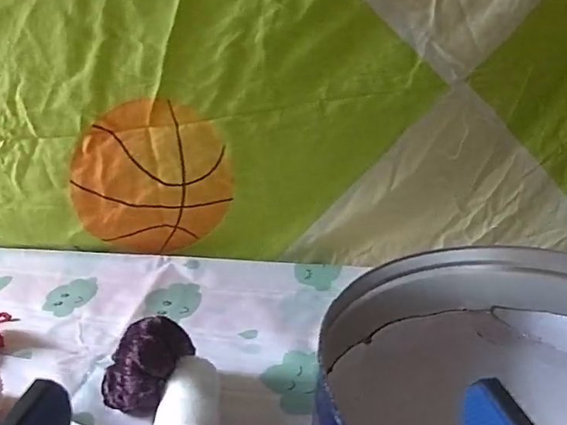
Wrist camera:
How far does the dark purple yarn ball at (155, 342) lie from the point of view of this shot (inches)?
9.2 inches

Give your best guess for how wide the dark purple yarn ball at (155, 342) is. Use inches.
1.2 inches

